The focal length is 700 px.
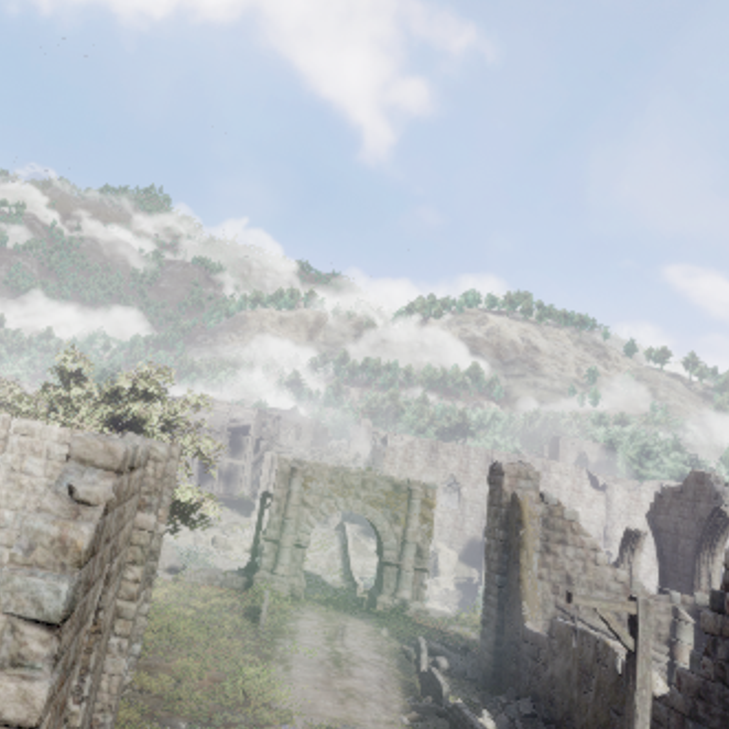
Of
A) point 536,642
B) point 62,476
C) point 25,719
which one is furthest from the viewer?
point 536,642

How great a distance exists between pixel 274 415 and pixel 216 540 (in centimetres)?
2116

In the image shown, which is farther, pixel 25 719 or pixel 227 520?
pixel 227 520

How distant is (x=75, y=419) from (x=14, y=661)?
1825 centimetres

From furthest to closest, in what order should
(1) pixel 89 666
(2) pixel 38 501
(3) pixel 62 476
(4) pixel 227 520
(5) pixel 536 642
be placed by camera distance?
1. (4) pixel 227 520
2. (5) pixel 536 642
3. (2) pixel 38 501
4. (1) pixel 89 666
5. (3) pixel 62 476

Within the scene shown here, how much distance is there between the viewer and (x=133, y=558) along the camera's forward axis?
13999 mm

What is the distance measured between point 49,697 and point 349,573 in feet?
125

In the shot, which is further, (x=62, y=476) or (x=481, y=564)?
(x=481, y=564)

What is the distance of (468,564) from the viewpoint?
65.2 meters

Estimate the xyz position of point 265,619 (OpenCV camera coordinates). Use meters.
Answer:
(-3.83, 9.15, 26.61)

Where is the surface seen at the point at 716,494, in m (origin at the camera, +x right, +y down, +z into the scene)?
(13.92, 5.04, 31.88)

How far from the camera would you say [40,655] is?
730 centimetres

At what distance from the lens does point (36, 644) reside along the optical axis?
7.30 meters

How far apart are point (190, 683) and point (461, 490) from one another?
50.3 meters

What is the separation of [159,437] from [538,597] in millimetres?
14539

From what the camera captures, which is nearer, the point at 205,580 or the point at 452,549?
the point at 205,580

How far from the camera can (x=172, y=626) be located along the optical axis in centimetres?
2334

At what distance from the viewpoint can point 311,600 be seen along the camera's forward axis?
110 feet

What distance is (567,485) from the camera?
68.1 meters

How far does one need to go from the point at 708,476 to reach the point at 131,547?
2640 centimetres

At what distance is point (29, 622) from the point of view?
23.9 feet

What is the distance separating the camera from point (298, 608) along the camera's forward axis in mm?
30546

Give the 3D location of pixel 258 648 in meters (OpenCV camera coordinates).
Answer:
(-3.67, 9.15, 24.00)
